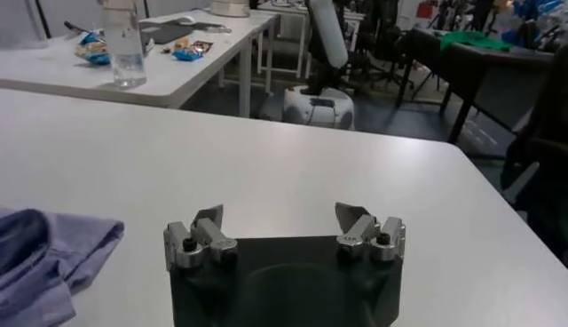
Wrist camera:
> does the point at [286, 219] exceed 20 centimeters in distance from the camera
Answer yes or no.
yes
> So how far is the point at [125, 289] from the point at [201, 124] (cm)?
33.1 centimeters
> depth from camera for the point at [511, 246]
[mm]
334 millimeters
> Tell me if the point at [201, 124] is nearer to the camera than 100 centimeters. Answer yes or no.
yes
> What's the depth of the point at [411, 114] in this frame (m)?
2.909 meters
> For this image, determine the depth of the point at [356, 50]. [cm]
352.5 centimeters
